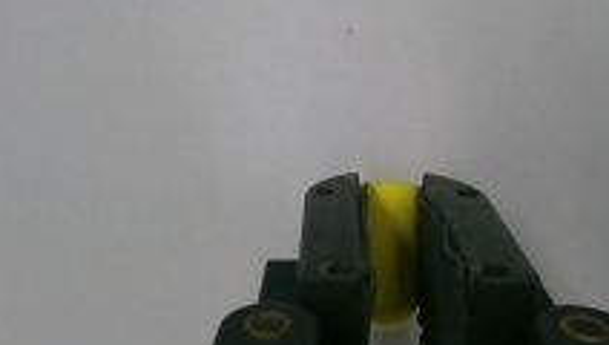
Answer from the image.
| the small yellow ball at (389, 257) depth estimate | 0.093 m |
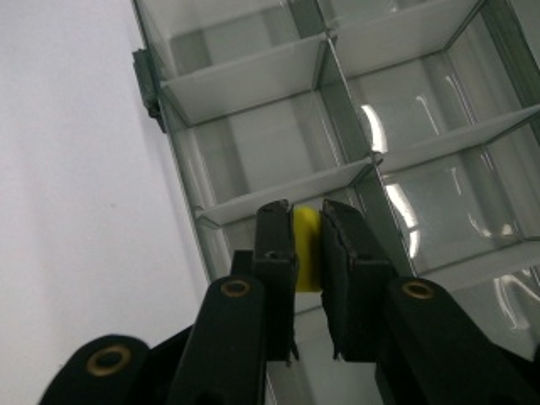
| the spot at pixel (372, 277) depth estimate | 0.070 m |
